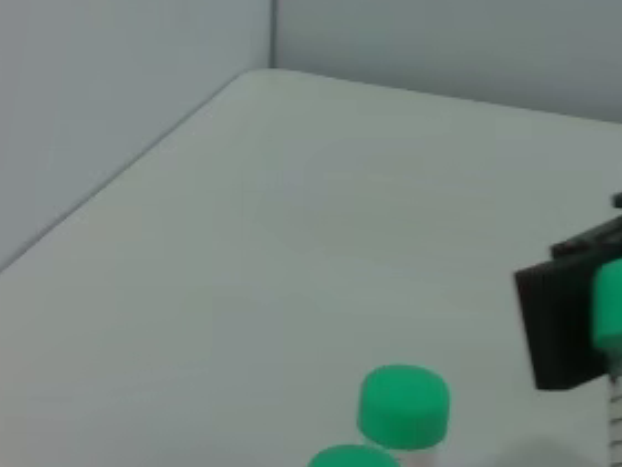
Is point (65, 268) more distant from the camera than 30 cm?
yes
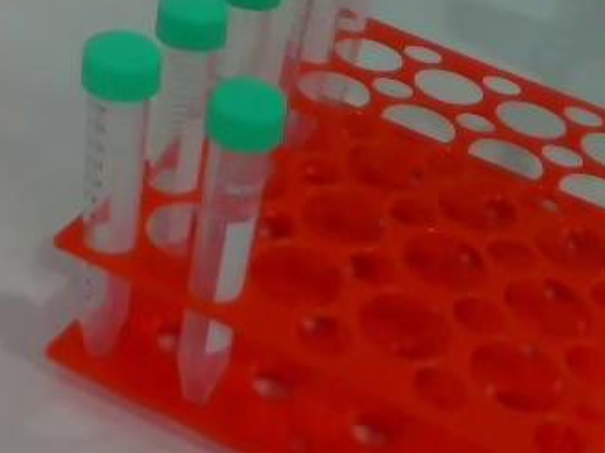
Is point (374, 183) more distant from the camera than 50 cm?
no
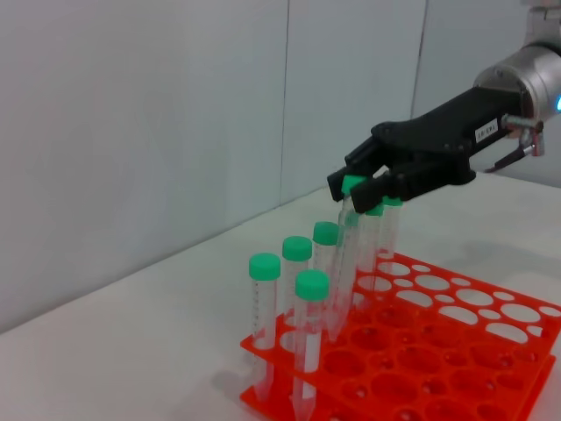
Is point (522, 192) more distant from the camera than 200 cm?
no
